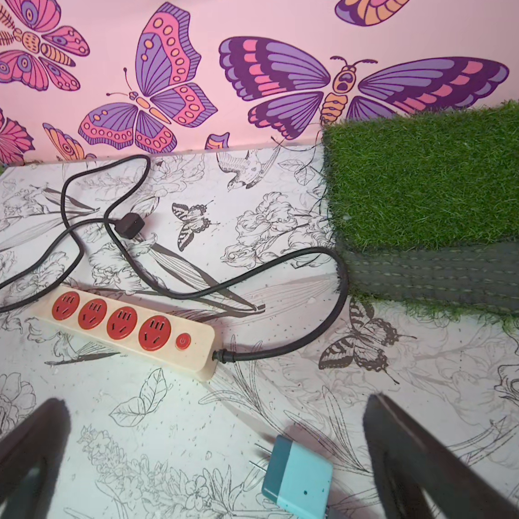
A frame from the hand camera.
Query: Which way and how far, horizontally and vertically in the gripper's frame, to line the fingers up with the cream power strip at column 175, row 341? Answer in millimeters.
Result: Left 43 millimeters and down 140 millimeters.
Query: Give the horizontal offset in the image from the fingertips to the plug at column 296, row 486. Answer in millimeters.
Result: Right 60 millimeters.
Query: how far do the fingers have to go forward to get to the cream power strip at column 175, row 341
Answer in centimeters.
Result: 17.7 centimeters.
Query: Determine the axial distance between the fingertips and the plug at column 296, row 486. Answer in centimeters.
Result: 6.5 centimeters.
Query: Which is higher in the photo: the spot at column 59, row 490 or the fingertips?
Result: The fingertips.
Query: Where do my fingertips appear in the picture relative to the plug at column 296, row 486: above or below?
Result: Above.
